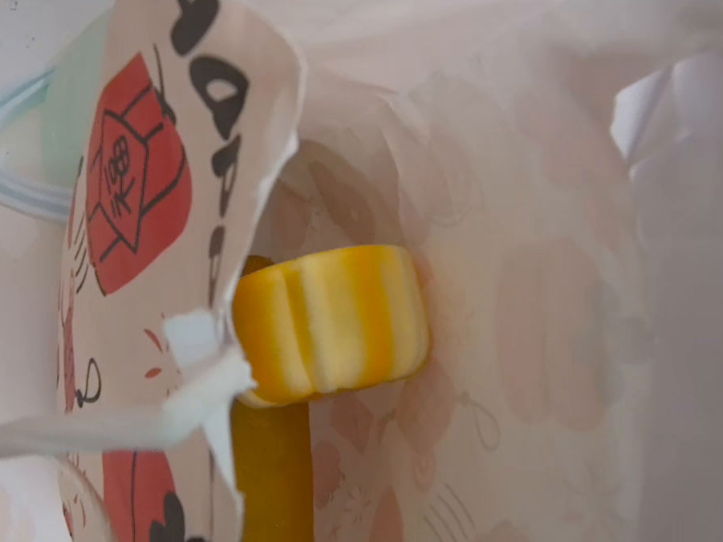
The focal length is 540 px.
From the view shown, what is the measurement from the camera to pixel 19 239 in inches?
10.14

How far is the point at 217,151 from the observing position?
0.087 m

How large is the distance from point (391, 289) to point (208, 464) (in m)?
0.110

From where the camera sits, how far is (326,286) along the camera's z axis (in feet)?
0.567

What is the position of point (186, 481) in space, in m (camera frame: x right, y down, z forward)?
(-0.030, 0.034, 0.090)

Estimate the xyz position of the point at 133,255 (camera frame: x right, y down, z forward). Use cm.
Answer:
(-5.0, -0.3, 11.1)

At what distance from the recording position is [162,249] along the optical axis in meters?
0.102

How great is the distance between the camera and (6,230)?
0.254m

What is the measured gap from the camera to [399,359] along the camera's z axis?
0.189m

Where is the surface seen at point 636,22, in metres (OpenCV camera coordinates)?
(0.052, -0.046, 0.124)

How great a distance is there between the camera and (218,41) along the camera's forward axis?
84 millimetres

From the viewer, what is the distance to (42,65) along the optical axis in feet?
0.875

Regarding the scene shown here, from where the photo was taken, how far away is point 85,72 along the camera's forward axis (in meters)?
0.278

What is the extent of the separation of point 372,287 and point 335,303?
14mm
